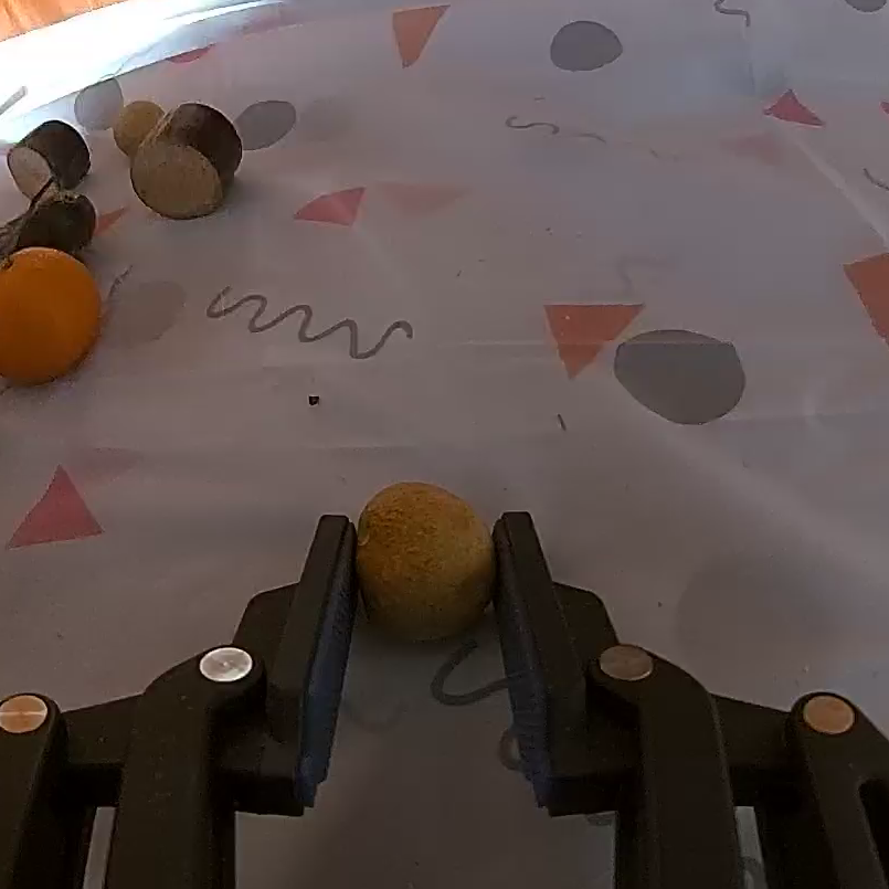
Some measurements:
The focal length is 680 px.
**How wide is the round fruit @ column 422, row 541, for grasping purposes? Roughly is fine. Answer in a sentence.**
A grasp on the round fruit @ column 422, row 541 requires a jaw opening of about 23 mm.

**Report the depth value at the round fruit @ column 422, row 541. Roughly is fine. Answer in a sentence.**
From the viewpoint of this photo, the round fruit @ column 422, row 541 is 106 mm away.

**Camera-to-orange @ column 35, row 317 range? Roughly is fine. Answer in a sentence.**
In camera coordinates, the orange @ column 35, row 317 has a depth of 166 mm.

